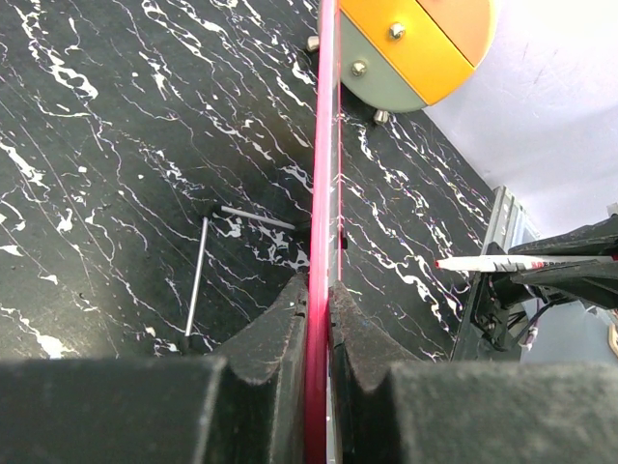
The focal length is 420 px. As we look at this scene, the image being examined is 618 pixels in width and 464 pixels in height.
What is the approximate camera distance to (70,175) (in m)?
0.359

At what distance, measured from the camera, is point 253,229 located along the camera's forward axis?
446 mm

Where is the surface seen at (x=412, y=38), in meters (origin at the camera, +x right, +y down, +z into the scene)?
(0.140, -0.260, 0.556)

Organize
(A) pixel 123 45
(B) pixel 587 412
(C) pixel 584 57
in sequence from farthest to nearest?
(C) pixel 584 57, (A) pixel 123 45, (B) pixel 587 412

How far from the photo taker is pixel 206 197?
0.429m

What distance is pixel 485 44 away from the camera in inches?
20.99

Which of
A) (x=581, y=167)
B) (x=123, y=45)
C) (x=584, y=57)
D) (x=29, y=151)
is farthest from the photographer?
(x=581, y=167)

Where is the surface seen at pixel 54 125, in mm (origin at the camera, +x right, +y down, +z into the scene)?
(-222, -93, 370)

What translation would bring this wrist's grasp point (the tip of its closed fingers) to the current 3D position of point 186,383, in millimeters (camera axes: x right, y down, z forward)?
(-13, -7, -115)

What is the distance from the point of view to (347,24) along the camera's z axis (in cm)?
58.2

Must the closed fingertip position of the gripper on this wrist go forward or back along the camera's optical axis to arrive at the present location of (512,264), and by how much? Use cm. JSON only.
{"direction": "forward", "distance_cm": 10.3}

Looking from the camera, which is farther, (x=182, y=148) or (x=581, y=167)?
(x=581, y=167)

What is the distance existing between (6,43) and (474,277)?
25.22 inches

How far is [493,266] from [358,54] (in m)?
0.448

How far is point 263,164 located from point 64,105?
0.671ft

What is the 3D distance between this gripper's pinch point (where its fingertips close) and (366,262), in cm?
38.4

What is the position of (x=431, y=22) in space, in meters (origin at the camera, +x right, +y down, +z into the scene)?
(0.159, -0.272, 0.538)

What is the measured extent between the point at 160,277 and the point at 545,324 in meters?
0.671

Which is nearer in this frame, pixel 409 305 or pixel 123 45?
pixel 123 45

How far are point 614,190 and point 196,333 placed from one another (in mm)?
807

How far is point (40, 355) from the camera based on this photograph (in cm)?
29.2

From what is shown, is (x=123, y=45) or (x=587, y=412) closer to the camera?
(x=587, y=412)

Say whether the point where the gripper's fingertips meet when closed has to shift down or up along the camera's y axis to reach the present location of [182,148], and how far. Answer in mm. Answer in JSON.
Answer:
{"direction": "up", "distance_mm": 106}

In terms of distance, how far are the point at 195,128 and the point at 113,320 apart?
22.6 cm

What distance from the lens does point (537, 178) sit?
81.6cm

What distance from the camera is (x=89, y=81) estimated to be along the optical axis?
1.341 ft

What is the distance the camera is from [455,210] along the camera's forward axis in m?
0.716
